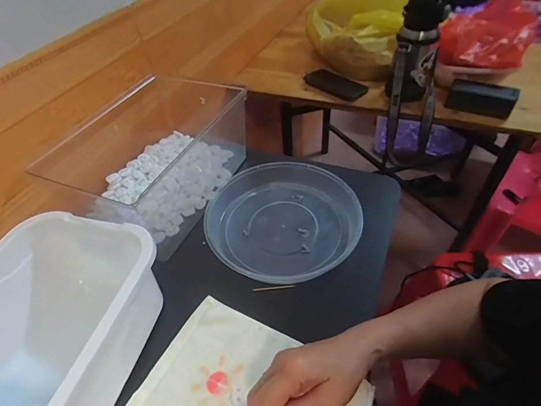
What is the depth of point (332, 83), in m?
0.849
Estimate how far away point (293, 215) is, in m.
0.490
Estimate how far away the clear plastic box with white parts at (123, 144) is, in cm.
57.5
